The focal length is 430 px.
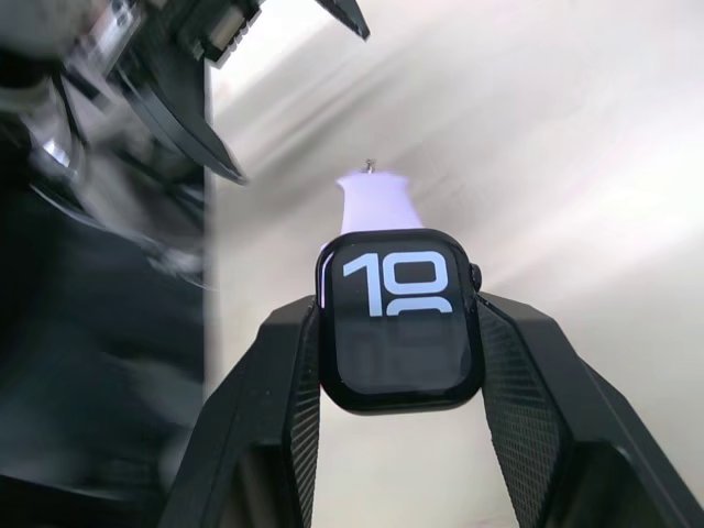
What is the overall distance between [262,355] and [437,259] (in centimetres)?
4.4

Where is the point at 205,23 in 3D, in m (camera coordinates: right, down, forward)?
(-0.059, -0.095, 0.169)

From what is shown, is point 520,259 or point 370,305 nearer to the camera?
point 370,305

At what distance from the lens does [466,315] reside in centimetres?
9.1

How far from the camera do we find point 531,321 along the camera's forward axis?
77 mm

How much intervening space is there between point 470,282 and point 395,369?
0.025m

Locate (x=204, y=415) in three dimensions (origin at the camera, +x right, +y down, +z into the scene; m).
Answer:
(-0.022, 0.022, 0.062)

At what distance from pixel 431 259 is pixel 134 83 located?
140mm

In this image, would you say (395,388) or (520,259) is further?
(520,259)

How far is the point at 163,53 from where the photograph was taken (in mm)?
168

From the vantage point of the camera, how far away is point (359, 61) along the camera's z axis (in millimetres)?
351

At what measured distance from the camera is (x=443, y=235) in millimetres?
99

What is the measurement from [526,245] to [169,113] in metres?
0.155

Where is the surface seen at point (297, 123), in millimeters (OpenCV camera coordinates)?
(-47, -116, 357)

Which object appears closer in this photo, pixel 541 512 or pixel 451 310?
pixel 541 512

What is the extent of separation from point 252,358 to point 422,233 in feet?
0.156

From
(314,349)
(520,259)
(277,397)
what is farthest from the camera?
(520,259)

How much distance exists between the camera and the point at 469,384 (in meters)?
0.087

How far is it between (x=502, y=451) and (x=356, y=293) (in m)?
0.043

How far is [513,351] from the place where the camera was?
0.246ft

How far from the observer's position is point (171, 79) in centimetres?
17.0

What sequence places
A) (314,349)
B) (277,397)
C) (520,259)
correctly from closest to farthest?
1. (277,397)
2. (314,349)
3. (520,259)

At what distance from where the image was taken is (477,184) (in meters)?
0.216
